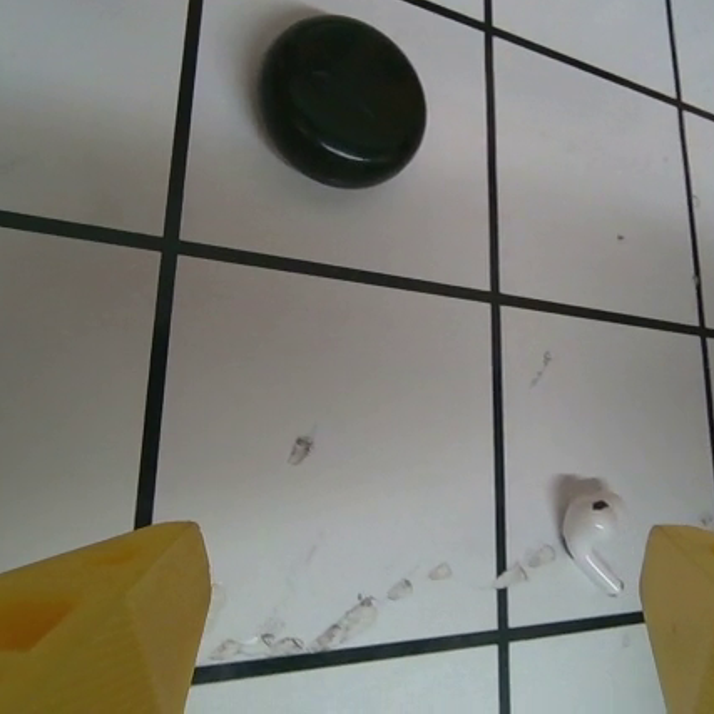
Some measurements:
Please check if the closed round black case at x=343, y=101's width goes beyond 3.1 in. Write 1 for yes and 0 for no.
0

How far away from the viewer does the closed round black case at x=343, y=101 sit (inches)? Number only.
7.1

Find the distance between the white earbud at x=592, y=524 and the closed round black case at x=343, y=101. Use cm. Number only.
14.6

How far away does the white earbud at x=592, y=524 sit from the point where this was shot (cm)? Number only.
20.4

